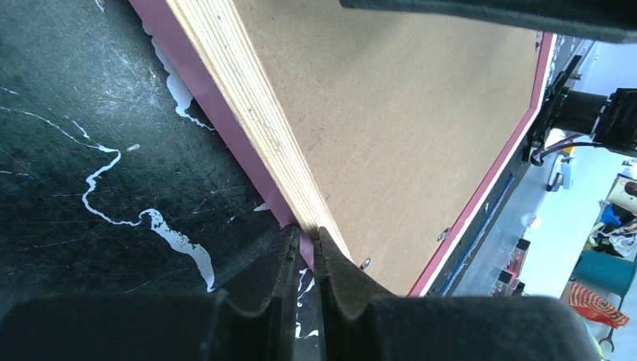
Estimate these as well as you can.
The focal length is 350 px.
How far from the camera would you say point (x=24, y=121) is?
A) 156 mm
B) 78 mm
B
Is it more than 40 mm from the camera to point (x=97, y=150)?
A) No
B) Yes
B
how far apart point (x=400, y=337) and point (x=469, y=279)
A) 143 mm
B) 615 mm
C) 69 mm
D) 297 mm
B
